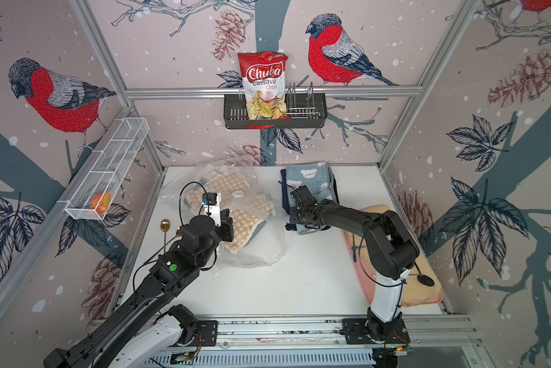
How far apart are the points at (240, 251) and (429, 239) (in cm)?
76.7
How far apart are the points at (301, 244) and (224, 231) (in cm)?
41.6
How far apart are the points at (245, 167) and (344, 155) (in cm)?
54.2
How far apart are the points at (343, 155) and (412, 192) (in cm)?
36.5
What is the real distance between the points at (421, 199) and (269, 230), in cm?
65.9
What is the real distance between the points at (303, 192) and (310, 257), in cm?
28.8
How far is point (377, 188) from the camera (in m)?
1.132
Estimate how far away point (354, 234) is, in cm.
59.9
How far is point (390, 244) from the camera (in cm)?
51.5
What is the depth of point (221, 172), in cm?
112.2
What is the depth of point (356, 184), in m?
1.146
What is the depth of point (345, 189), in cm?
113.1
